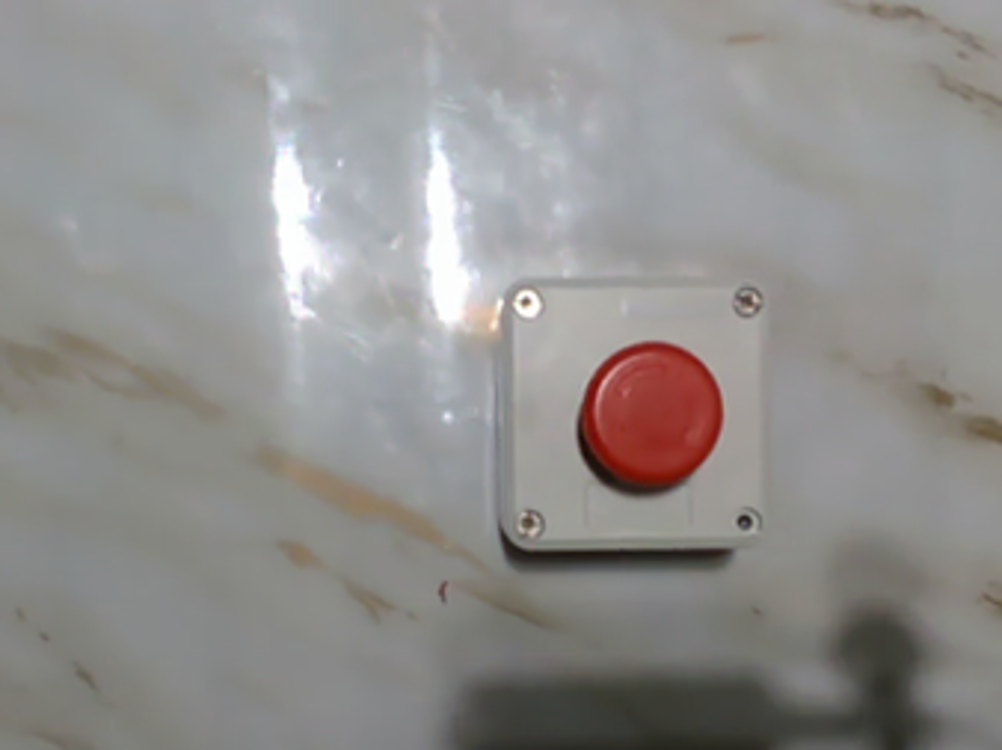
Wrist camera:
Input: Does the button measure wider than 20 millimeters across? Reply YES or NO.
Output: YES
